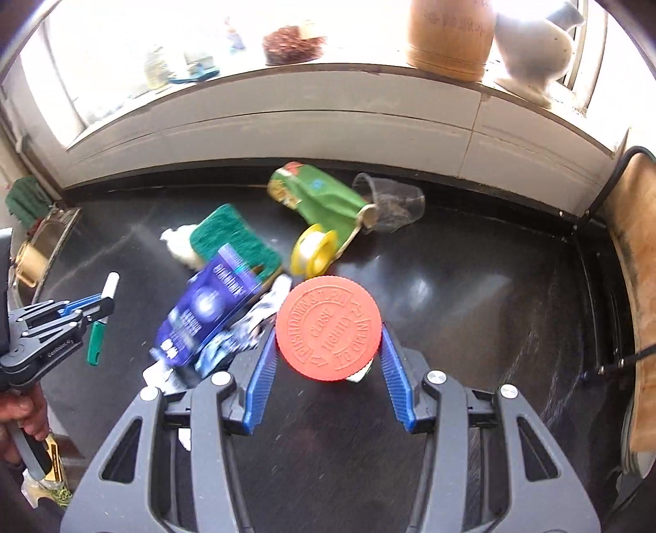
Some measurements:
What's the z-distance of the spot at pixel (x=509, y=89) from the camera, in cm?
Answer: 15.8 centimeters
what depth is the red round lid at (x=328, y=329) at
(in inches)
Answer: 4.4 inches
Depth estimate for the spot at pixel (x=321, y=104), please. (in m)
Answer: 0.237 meters
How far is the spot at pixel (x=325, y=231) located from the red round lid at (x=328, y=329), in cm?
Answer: 18.0 centimeters
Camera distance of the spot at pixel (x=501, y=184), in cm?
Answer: 25.6 centimeters
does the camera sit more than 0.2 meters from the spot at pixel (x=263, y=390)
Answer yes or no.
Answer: no
